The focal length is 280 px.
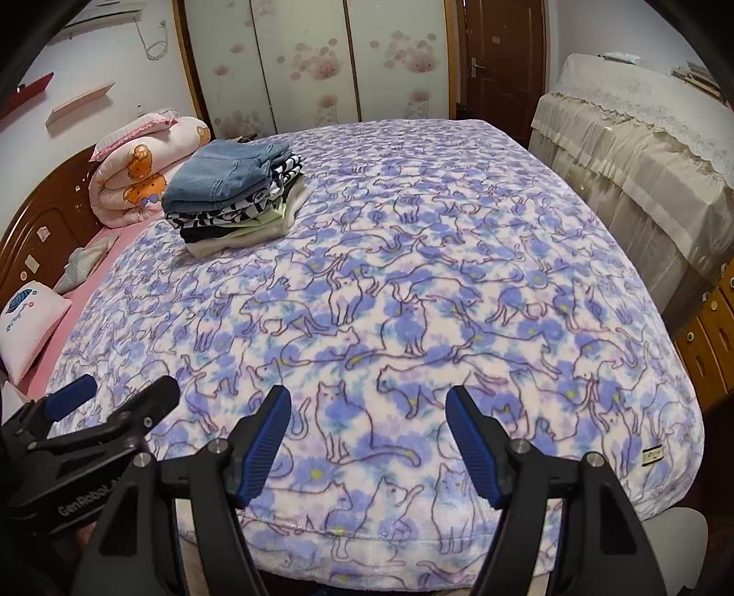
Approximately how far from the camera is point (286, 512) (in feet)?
0.807

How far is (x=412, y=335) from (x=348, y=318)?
0.098m

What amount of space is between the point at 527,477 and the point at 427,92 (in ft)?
7.652

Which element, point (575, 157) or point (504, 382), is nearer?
point (504, 382)

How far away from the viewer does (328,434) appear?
0.302 meters

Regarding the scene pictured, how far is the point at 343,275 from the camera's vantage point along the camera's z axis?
47.5 centimetres

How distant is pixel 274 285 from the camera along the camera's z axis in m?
0.473

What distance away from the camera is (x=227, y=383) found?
0.361m

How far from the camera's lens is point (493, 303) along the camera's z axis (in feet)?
1.332

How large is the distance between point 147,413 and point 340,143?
1.245m

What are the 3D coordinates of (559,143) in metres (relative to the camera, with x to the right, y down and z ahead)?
(1.091, -0.982, 1.098)

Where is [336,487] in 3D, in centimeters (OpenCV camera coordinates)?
(-3.4, 18.6, 26.3)

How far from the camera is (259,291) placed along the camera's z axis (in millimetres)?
471

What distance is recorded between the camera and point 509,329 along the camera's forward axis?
0.374 meters

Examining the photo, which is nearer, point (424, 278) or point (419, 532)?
point (419, 532)

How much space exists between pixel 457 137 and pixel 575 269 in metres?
0.869

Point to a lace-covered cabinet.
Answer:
(642, 151)

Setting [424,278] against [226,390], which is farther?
[424,278]
